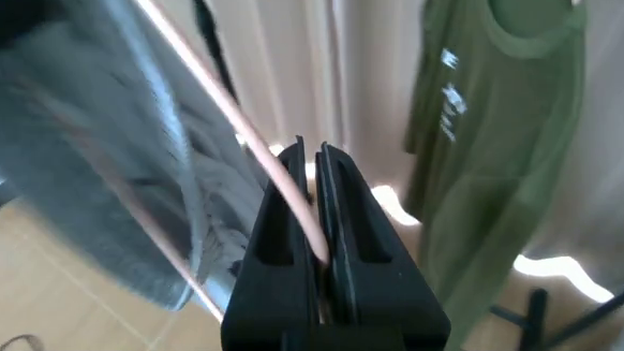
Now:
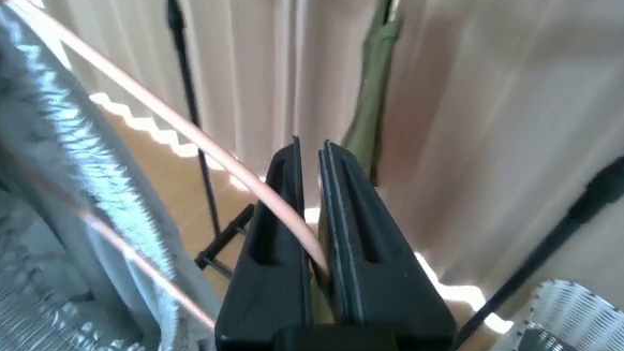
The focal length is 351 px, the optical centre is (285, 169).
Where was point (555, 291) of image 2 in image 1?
out of view
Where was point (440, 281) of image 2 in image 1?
[528, 252]
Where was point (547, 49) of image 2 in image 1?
out of view
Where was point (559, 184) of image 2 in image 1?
out of view
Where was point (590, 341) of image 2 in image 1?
out of view
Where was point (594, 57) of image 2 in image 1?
out of view
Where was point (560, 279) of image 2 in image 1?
out of view
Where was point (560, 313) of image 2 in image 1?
out of view
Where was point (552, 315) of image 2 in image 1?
out of view
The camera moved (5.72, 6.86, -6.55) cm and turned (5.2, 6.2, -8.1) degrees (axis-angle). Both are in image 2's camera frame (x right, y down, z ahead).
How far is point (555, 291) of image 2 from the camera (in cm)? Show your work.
Same point in image 1: out of view, so can't triangulate
Depth ≈ 71.1 cm
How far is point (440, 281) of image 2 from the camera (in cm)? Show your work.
Same point in image 1: (528, 252)
Lens distortion: small
Without the rotation = (528, 252) rotated by (-5.2, -6.2, 8.1) degrees = (466, 310)
Shift in y = 310 − 281 = 29 px
Pixels from centre = 310 − 169 = 141 px
Depth = (focal length × move down − pixels from centre × move ahead) / shift = (351 × 6.86 − 141 × (-6.55)) / 29 = (2407.86 − (-923.55)) / 29 = 3331.41 / 29 = 114.9 cm
